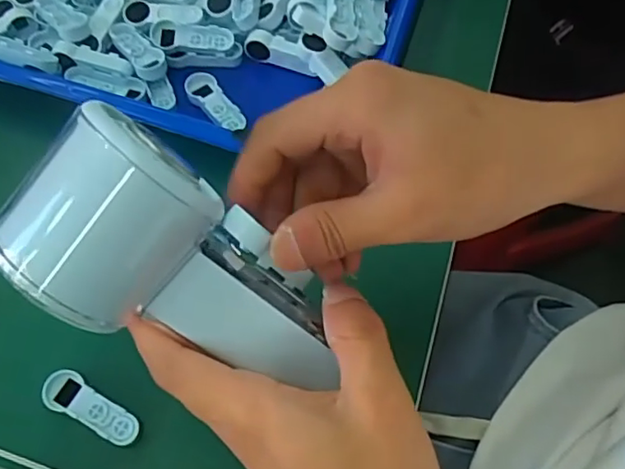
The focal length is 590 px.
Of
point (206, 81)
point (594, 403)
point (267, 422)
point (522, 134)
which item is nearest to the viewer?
point (267, 422)

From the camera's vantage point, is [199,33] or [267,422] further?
[199,33]

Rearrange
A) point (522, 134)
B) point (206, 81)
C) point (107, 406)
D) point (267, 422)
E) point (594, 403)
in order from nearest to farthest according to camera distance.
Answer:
point (267, 422) → point (522, 134) → point (107, 406) → point (594, 403) → point (206, 81)

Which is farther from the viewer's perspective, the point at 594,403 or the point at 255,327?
the point at 594,403

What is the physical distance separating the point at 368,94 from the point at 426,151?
0.089 ft

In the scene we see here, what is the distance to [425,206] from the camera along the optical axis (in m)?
0.199

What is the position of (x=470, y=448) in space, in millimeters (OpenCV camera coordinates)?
(92, 125, 348)

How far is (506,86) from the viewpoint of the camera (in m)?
0.722

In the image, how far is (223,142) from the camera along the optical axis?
31.6cm

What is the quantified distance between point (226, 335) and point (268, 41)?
0.214 m

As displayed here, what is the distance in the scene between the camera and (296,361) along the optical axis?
22.0 cm

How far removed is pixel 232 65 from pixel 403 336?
0.196 meters

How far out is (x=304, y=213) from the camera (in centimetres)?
20.9

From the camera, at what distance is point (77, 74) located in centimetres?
35.0

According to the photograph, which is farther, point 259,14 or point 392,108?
point 259,14

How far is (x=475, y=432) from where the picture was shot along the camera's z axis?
1.146 ft

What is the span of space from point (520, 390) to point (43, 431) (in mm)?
262

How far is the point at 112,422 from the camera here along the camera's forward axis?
27.2cm

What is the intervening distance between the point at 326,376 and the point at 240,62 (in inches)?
8.77

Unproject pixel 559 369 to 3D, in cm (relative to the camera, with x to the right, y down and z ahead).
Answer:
(14.5, 8.0, 35.4)

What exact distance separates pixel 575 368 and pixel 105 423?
26.2cm

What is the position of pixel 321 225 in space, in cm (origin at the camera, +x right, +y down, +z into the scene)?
(0.3, -0.3, 20.7)

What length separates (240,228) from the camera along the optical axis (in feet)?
0.660
